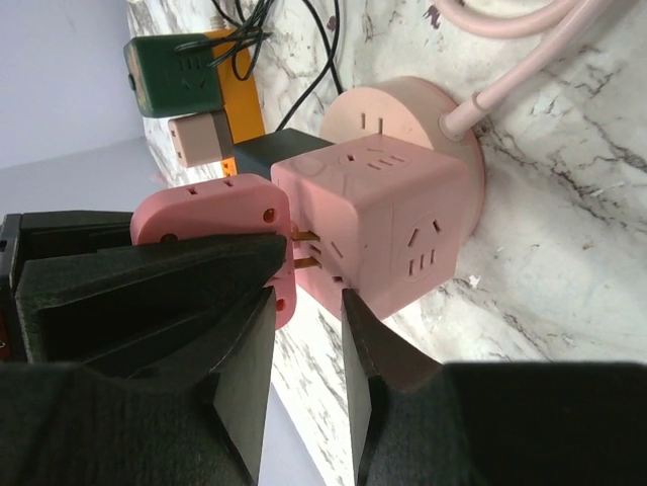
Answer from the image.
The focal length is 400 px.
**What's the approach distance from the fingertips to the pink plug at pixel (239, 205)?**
1.8 cm

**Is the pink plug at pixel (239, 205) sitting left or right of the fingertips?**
left

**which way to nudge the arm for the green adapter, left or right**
left

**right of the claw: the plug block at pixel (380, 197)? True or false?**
true

